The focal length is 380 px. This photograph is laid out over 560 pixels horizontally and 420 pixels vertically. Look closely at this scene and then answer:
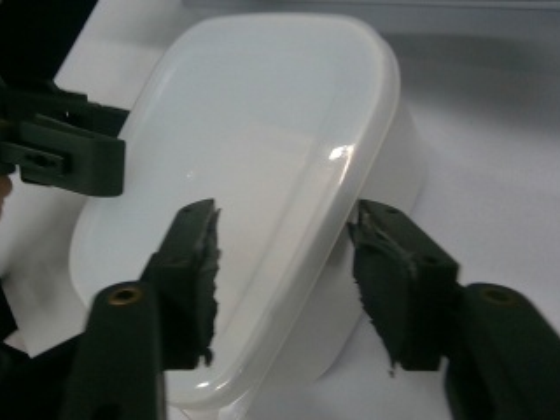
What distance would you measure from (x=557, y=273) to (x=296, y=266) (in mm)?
85

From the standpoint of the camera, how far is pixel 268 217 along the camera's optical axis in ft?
0.345

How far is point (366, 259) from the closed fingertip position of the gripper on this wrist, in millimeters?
29

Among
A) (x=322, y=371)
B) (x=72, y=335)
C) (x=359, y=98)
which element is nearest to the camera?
(x=359, y=98)

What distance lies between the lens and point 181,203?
123 mm

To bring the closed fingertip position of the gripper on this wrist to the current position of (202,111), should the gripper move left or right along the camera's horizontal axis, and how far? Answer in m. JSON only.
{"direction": "left", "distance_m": 0.030}

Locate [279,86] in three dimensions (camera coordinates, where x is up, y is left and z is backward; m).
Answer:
(0.038, 0.000, -0.118)

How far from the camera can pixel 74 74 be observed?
37.8cm

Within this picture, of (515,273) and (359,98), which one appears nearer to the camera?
(359,98)

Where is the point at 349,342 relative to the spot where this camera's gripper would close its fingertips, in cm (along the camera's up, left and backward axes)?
(-4.4, -2.5, -3.6)

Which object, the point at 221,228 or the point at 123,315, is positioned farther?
the point at 221,228

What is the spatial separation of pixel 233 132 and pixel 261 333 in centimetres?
6.4

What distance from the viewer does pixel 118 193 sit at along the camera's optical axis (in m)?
0.144

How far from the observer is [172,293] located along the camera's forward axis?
6.8cm

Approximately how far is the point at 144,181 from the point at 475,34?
0.479ft

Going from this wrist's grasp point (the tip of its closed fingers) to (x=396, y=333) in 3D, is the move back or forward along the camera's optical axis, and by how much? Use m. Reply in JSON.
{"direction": "back", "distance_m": 0.034}

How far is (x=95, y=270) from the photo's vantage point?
141 millimetres

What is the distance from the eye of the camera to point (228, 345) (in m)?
0.099

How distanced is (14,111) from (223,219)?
15.1 cm

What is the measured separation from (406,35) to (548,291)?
12.1cm

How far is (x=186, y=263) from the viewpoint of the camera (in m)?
0.069

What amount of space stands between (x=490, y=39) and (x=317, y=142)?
4.04 inches

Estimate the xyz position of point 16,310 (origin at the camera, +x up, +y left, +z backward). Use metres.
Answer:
(-0.082, 0.214, -0.293)

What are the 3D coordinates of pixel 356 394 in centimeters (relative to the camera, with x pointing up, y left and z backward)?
(-6.8, -2.8, -14.1)

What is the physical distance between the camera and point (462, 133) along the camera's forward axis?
150 mm

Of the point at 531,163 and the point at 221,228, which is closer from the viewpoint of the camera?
the point at 221,228

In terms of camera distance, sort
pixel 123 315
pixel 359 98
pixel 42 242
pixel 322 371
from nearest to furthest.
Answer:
1. pixel 123 315
2. pixel 359 98
3. pixel 322 371
4. pixel 42 242
